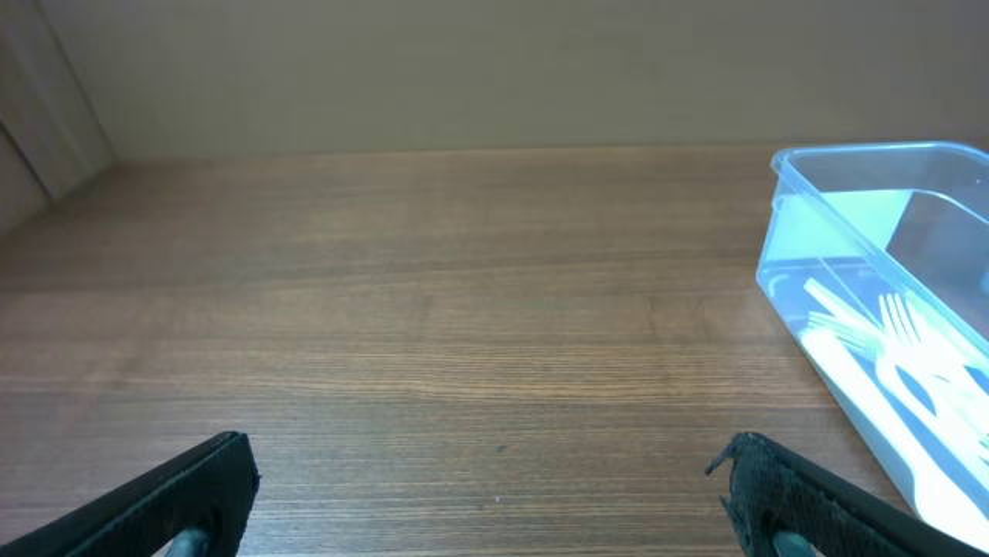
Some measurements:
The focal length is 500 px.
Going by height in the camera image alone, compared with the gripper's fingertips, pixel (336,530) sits lower.
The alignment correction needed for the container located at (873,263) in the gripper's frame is 19 centimeters to the right and 3 centimeters down.
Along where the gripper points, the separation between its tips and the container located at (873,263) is 16 centimeters.
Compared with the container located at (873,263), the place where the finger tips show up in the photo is lower.
